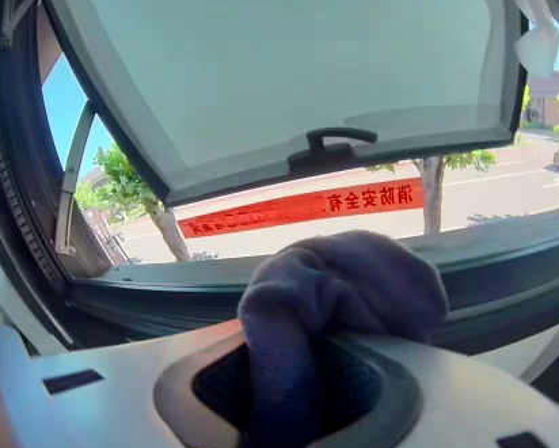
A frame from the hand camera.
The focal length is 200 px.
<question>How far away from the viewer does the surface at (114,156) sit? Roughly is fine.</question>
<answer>Around 3.1 m.</answer>
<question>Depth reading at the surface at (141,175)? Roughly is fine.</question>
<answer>Around 0.4 m.</answer>
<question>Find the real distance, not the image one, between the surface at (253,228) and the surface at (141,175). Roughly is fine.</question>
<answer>Around 3.4 m.</answer>
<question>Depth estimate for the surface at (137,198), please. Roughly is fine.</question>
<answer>Around 3.7 m.</answer>
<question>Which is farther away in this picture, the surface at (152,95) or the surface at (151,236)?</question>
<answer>The surface at (151,236).</answer>
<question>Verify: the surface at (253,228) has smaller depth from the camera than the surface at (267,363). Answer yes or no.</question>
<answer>No.</answer>
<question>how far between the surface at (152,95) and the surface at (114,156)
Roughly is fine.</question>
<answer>Around 4.0 m.</answer>
